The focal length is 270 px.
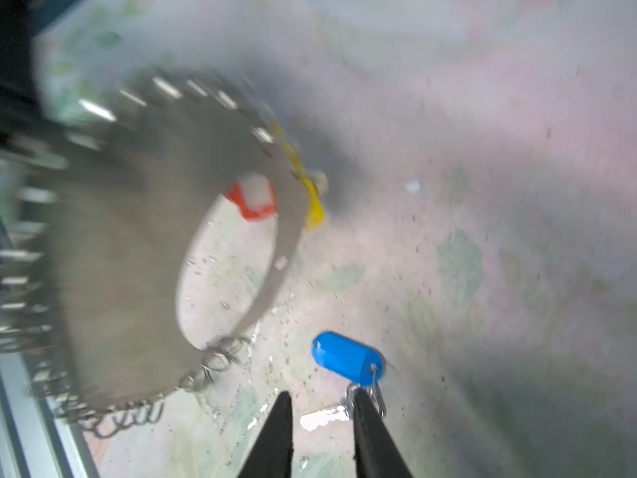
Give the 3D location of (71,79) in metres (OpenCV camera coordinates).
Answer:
(-0.318, -0.191, 0.355)

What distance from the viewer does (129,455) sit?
18.7 centimetres

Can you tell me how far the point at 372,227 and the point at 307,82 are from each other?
6.26 inches

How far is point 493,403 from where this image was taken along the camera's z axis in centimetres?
15.6

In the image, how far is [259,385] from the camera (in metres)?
0.184

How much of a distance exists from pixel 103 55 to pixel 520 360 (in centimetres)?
53.3

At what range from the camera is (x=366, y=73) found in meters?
0.260

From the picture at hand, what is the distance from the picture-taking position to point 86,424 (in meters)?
0.201

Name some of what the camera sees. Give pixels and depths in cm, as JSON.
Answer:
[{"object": "small blue-tagged metal key", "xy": [346, 359], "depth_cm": 17.5}]

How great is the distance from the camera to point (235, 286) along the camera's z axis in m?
0.213

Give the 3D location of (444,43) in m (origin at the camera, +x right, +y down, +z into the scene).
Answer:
(0.116, -0.168, 0.254)

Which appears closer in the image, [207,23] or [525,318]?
[525,318]

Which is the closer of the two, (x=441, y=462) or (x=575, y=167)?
(x=441, y=462)

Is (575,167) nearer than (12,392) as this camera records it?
Yes

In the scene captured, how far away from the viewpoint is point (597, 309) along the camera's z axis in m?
0.162

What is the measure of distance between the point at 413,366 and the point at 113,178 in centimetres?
17.7

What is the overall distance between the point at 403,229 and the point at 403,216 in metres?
0.010

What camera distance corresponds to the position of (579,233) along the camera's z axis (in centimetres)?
17.8
